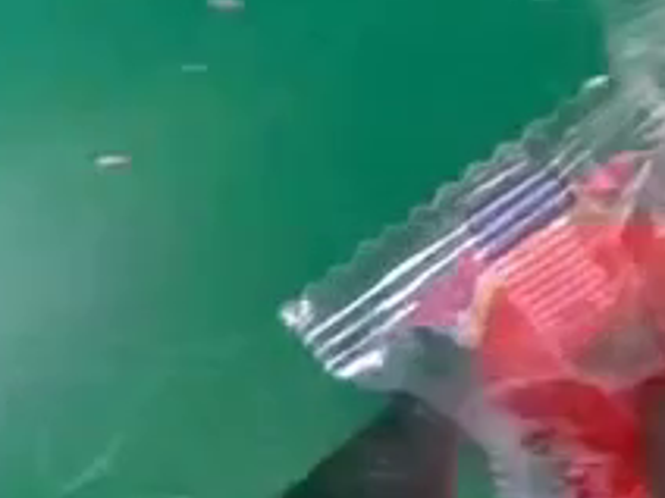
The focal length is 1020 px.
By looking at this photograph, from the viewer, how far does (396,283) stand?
93 millimetres

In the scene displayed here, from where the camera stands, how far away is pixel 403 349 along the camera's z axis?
9.6 centimetres

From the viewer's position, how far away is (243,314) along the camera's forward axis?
3.89 inches

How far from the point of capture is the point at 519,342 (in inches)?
3.70

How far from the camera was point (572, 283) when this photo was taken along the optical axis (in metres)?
0.09

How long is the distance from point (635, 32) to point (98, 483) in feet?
0.23

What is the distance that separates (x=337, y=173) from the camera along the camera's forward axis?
0.09 metres

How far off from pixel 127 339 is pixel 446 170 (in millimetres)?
35

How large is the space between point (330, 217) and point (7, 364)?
0.04m

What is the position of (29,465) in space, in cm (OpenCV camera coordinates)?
(-3.0, 2.2, 10.9)

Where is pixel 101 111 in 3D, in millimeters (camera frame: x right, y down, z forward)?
(-19, -12, 90)

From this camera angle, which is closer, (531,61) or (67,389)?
(531,61)

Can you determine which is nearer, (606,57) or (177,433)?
(606,57)

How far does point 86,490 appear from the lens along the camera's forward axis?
0.361 ft

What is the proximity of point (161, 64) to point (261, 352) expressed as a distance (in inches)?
1.17

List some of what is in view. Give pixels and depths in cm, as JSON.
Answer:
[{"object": "red-wrapped candy", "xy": [588, 339], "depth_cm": 9.3}]

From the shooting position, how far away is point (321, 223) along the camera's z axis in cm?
9.4
